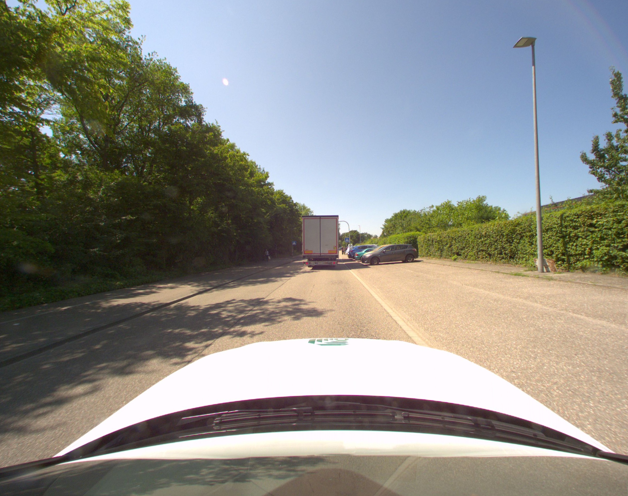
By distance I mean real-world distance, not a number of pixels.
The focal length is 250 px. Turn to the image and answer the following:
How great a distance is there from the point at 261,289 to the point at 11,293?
778cm

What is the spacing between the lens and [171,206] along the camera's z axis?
1522 centimetres

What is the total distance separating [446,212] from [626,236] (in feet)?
41.2

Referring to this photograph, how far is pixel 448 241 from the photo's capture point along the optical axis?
1722 centimetres

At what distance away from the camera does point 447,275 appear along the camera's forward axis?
10.5m

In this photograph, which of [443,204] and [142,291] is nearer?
[142,291]

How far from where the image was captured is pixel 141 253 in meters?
15.1

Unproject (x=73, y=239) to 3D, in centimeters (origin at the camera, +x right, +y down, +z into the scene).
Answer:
(-1032, -39, 1120)

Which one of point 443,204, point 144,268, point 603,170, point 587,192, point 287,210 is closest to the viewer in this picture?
point 587,192

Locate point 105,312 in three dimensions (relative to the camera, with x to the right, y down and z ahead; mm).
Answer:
(-5792, 1784, 7244)

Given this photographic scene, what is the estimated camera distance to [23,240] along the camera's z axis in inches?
292

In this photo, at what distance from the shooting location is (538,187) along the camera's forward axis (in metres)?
8.55

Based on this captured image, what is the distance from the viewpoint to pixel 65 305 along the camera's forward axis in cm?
836

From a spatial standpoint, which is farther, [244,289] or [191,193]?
[191,193]

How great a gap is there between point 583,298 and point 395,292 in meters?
4.30

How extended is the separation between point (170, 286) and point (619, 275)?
16.7m

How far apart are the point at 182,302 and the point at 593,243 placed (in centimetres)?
1384

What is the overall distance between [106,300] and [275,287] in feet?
19.0

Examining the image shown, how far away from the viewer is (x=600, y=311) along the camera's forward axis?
172 inches

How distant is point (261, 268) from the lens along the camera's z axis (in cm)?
2332

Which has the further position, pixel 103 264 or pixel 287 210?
pixel 287 210

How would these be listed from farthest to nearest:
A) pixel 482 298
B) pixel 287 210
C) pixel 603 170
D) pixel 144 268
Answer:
pixel 287 210
pixel 144 268
pixel 603 170
pixel 482 298

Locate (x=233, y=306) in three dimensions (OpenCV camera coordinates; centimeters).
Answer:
(-231, 166, 737)
